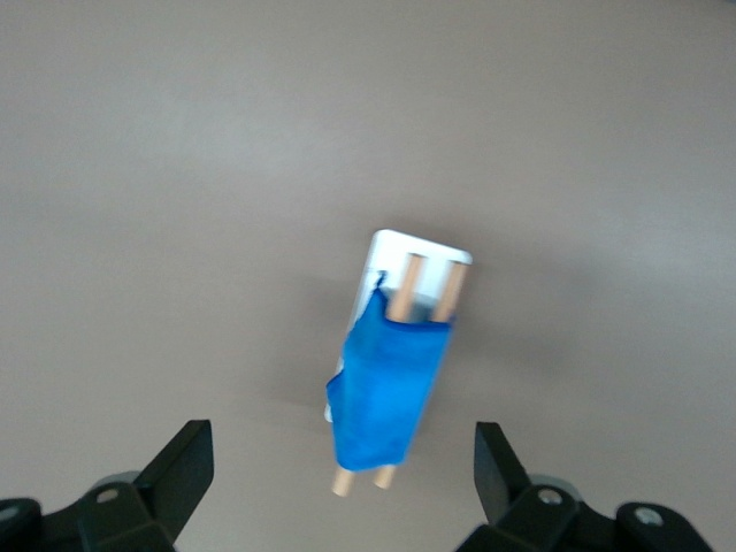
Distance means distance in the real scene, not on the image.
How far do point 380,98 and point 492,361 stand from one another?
324 mm

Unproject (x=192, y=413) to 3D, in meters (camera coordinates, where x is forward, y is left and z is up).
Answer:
(0.546, 0.220, -0.163)

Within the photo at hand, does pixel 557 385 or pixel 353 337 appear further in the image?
pixel 557 385

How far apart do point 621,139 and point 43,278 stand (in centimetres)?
67.4

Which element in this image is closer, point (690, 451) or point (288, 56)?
point (288, 56)

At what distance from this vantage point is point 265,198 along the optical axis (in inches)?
19.58

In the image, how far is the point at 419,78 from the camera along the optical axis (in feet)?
1.54

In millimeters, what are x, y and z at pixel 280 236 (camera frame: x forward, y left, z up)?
(505, 104, 50)

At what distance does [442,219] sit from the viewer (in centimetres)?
49.7

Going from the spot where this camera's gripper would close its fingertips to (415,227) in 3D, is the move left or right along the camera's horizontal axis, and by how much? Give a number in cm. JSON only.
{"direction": "right", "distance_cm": 6.0}

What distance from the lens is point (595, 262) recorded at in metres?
0.50

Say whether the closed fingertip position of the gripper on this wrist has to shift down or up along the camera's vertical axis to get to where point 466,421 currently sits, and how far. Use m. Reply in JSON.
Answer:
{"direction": "down", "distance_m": 0.108}

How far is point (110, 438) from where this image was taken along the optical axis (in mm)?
555

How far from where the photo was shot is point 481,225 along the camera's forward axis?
0.50 meters

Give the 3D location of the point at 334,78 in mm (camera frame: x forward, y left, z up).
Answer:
(473, 40, 215)

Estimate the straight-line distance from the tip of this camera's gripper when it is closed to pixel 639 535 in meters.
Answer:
0.10

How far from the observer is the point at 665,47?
0.46 metres

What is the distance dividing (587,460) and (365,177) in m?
0.44

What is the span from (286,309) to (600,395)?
38.7 cm

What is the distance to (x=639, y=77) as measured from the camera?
465 mm

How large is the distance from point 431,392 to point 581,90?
37.4cm

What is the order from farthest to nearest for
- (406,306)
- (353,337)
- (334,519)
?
(334,519) > (353,337) > (406,306)

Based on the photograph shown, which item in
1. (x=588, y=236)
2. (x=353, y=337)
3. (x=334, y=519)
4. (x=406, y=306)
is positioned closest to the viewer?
(x=406, y=306)

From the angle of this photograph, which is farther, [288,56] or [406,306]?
[288,56]

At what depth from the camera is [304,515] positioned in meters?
0.57

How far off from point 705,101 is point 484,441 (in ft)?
1.70

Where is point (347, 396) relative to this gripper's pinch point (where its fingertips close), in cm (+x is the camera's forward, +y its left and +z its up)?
(26.0, 1.2, -4.7)
